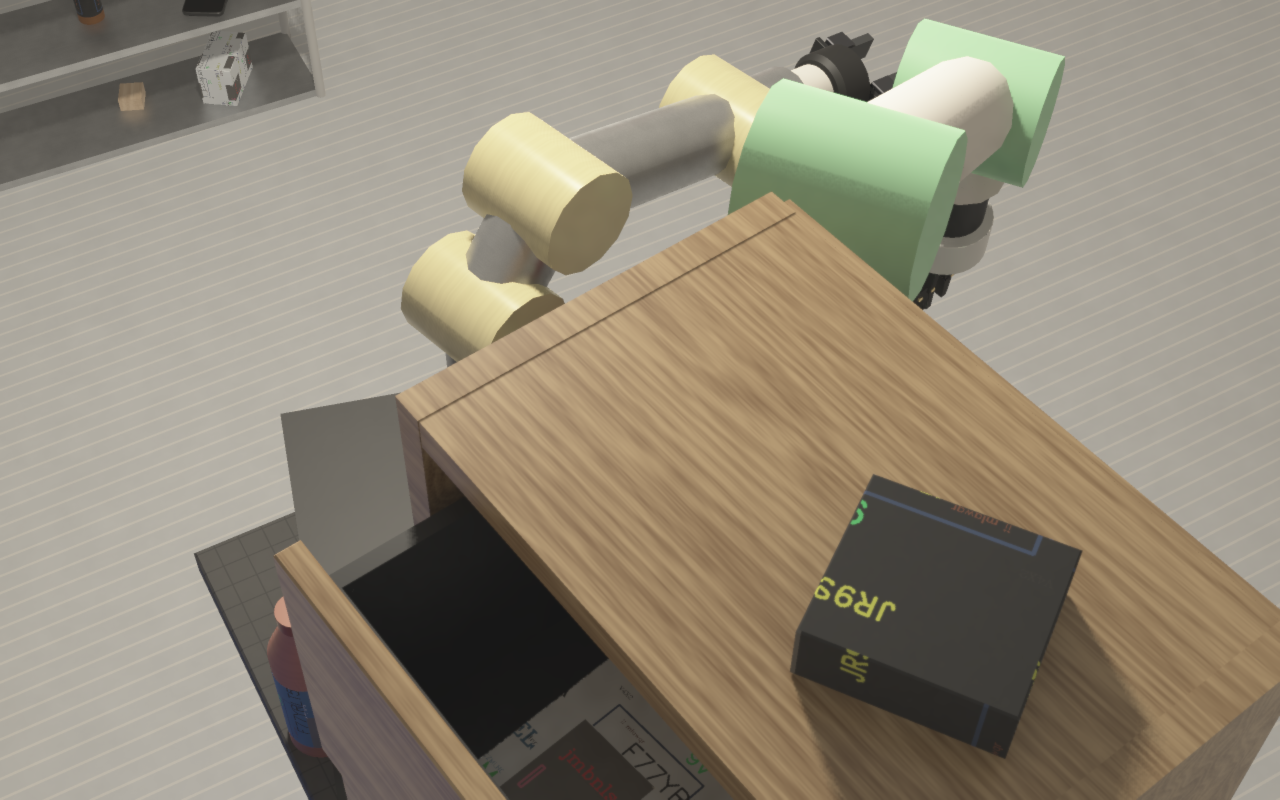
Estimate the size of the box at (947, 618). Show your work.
Physical size ≈ 7.7 cm
Edge pixels: (825, 572), (1043, 654)
Size in the image = √((1043 − 825)² + (654 − 572)²) = 233 px
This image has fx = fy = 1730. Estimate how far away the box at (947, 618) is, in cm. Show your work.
Distance from the camera = focal length × physical size ÷ size in the image = 1730 × 7.7 ÷ 233 = 57.2 cm
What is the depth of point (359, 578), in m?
0.675
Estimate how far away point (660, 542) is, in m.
0.630
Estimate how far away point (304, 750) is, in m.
1.331
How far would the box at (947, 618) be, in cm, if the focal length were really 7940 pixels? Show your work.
Distance from the camera = focal length × physical size ÷ size in the image = 7940 × 7.7 ÷ 233 = 262.4 cm
